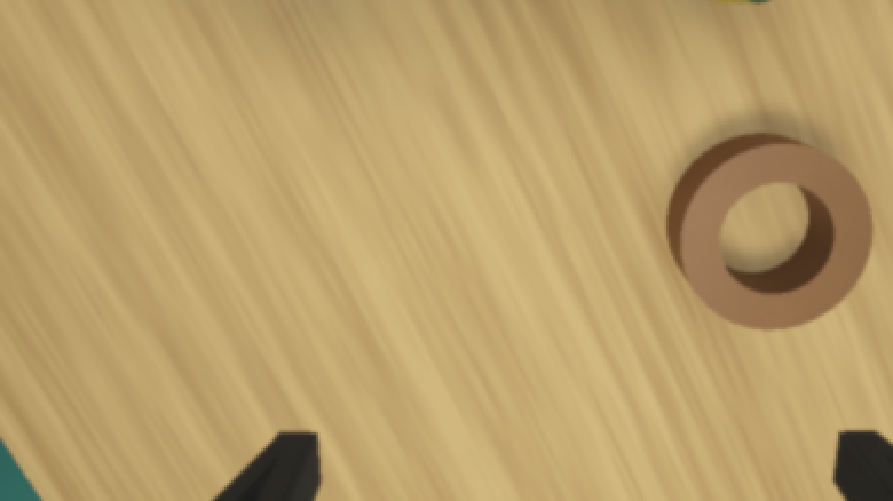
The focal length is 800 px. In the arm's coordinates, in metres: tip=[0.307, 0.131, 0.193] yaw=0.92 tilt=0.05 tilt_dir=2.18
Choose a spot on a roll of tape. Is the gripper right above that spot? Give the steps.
Roll of tape: pixel (814, 259)
Going straight down, the gripper lands at: (534, 220)
Error right in the picture ≈ 0.079 m
Error up in the picture ≈ -0.009 m
Picture right, in the arm's axes = (cos(yaw), sin(yaw)) = (cos(0.92), sin(0.92)) = (0.606, 0.796)
Picture up, in the arm's axes = (-sin(yaw), cos(yaw)) = (-0.796, 0.606)
Move = error right × picture right + error up × picture up = 0.079 × (0.606, 0.796) + (-0.009) × (-0.796, 0.606) = (0.055, 0.057) m
Goal = tip + move = (0.307, 0.131) + (0.055, 0.057) = (0.362, 0.188) m
Distance to move = √(0.055² + 0.057²) = 0.079 m
Lined up (within 0.02 m)? 0.079 ≥ 0.02, so no
